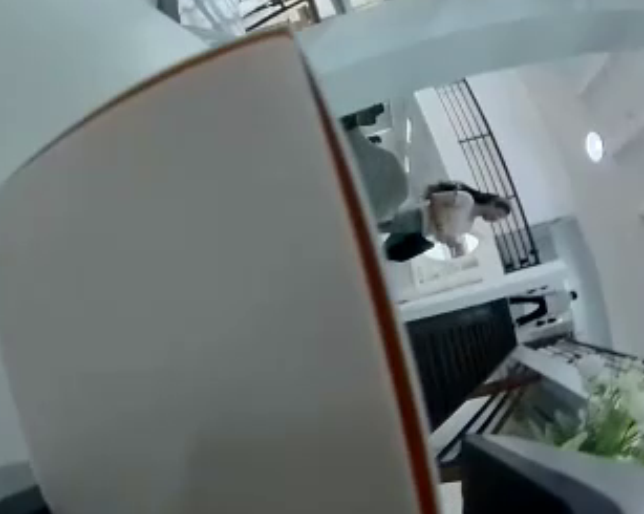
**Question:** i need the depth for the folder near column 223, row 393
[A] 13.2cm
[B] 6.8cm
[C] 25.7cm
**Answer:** [B] 6.8cm

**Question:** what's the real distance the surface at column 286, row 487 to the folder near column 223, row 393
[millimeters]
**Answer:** 29mm.

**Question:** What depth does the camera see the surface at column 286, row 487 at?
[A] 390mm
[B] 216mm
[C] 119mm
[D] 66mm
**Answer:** [D] 66mm

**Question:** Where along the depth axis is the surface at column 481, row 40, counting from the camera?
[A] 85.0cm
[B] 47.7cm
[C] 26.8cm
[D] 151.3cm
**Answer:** [A] 85.0cm

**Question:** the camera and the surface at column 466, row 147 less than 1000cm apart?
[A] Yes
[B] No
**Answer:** [A] Yes

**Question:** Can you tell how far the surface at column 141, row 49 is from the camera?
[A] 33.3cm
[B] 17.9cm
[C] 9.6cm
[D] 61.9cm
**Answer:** [B] 17.9cm

